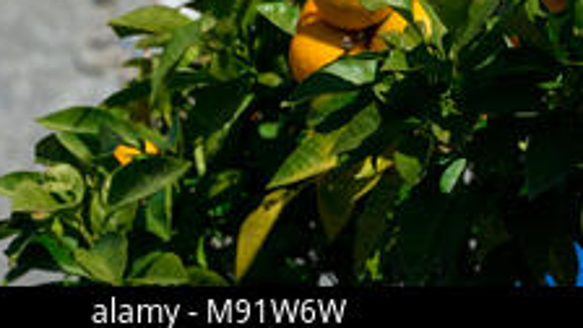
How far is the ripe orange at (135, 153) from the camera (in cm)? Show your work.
Edge pixels: (113, 158), (154, 144)
Actual size ≈ 10.3 cm
Size in the image = sqrt((154 - 113)^2 + (158 - 144)^2) = 43 px
Focal length ≈ 2250 px
Depth = focal length * actual size / size in the image = 2250 * 10.3 / 43 = 539.0 cm
